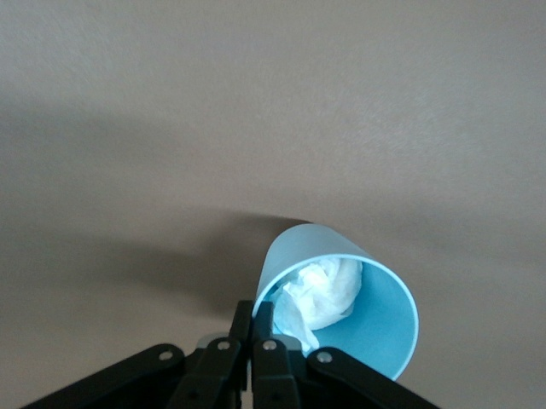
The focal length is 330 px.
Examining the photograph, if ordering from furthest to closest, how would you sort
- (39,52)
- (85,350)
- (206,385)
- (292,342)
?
(85,350) > (39,52) > (292,342) > (206,385)

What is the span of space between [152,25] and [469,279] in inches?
10.48

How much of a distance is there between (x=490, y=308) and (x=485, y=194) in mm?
91

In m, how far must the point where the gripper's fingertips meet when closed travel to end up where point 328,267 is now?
0.053

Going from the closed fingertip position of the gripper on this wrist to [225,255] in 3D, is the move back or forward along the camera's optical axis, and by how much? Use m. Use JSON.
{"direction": "forward", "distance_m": 0.049}

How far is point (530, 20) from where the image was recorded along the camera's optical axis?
20.2 cm

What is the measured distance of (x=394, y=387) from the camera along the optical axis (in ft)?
0.314

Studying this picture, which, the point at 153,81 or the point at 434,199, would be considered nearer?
the point at 153,81

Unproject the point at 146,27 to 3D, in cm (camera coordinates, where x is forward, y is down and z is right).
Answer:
(17.8, -9.8, -7.0)

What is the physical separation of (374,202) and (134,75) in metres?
0.163

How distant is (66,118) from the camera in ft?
0.599

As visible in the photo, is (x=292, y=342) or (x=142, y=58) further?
(x=142, y=58)

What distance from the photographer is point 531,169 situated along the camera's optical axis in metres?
0.227

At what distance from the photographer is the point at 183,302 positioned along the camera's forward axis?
0.218m

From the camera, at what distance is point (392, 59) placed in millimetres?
197

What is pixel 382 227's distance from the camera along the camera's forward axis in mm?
222

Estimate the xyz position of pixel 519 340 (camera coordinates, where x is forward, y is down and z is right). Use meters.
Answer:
(0.261, 0.105, 0.194)

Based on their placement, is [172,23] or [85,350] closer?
[172,23]

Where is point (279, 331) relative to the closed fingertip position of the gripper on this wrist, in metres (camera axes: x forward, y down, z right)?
(0.009, 0.003, 0.012)

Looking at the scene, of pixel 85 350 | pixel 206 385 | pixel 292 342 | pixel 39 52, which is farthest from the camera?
pixel 85 350

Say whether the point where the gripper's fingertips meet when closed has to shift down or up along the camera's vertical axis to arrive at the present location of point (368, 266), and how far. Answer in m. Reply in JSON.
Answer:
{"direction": "up", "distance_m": 0.029}

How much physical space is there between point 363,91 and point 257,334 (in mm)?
152

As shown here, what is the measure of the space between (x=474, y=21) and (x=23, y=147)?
0.274 meters

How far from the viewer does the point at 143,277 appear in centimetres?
21.0

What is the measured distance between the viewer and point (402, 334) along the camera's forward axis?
0.507ft

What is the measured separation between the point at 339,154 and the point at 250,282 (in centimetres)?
10.1

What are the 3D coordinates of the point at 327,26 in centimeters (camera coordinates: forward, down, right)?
(18.8, -10.4, 2.9)
